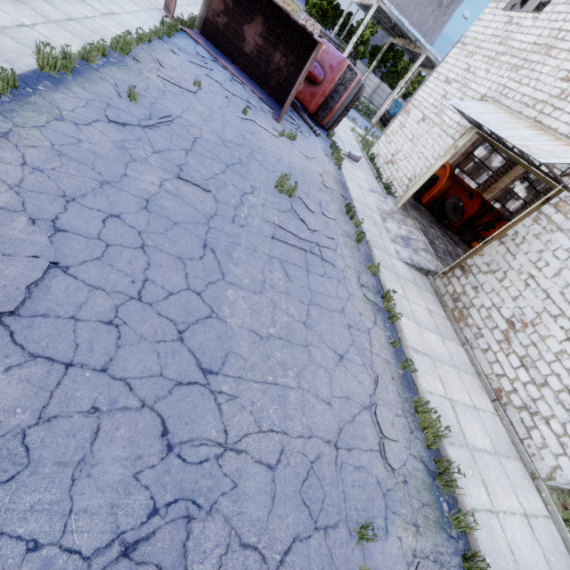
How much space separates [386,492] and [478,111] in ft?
42.1

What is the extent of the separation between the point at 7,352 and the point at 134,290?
1385 mm

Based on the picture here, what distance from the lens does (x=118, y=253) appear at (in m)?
4.03

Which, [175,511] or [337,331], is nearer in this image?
[175,511]

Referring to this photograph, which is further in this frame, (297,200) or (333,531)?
(297,200)

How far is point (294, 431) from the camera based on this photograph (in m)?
3.83

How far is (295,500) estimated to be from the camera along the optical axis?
331cm

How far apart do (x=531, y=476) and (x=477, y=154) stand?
43.8 metres

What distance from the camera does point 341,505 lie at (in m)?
3.57

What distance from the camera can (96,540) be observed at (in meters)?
2.29

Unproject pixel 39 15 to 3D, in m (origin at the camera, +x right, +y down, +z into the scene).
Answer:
(-5.93, -6.51, 6.89)

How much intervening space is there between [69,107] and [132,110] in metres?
1.40

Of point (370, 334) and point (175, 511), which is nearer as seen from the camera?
point (175, 511)

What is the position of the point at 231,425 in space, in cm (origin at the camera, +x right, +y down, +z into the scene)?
(-65, 169, 343)

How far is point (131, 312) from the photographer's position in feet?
11.9

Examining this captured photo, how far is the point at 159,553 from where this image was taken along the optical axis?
2443mm

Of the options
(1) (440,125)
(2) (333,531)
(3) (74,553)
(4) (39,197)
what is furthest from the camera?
(1) (440,125)

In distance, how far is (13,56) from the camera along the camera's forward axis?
542cm

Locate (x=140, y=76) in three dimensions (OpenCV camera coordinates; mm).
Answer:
(-3989, -5757, 7855)

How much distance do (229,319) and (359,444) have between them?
2.73 metres

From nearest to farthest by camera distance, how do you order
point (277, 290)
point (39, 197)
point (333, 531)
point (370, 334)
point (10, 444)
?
point (10, 444)
point (333, 531)
point (39, 197)
point (277, 290)
point (370, 334)

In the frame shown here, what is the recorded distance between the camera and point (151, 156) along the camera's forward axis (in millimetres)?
5879

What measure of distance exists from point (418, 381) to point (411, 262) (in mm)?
5581
